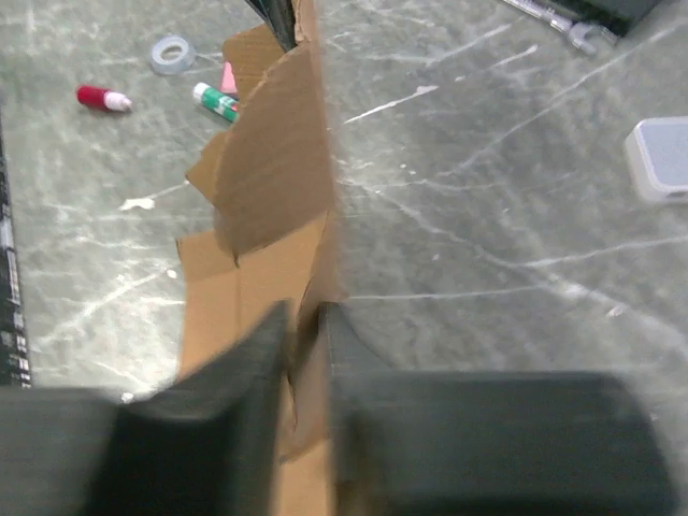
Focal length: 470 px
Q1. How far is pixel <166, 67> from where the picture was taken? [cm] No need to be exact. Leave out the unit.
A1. 49

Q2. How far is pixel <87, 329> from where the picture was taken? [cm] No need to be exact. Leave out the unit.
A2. 38

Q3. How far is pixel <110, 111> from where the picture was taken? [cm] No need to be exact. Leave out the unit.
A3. 47

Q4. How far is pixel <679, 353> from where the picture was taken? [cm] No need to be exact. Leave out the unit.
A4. 35

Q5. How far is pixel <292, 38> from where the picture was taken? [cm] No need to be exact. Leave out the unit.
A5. 24

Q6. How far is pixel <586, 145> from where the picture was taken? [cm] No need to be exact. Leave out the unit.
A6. 43

